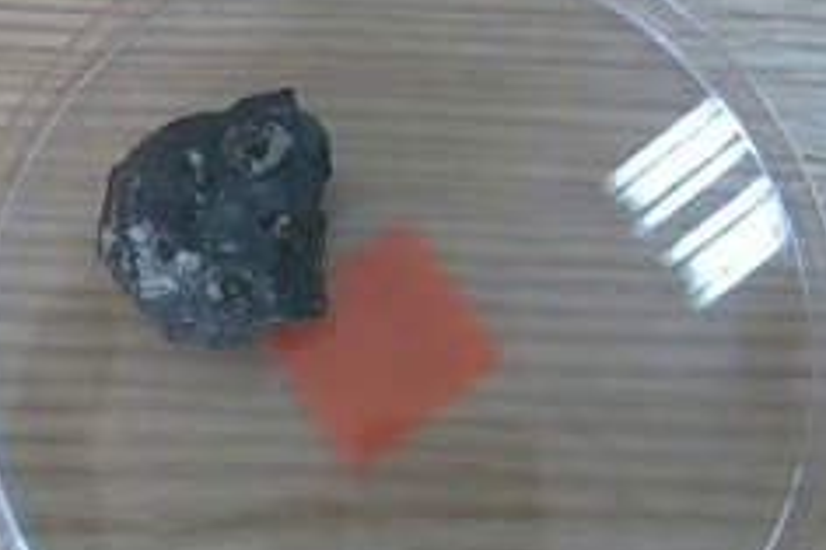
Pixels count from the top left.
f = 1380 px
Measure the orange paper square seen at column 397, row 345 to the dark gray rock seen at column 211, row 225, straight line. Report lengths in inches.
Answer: 1.0 inches
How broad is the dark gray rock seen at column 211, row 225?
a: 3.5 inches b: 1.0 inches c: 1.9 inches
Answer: b
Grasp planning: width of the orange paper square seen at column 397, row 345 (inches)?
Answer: 0.8 inches
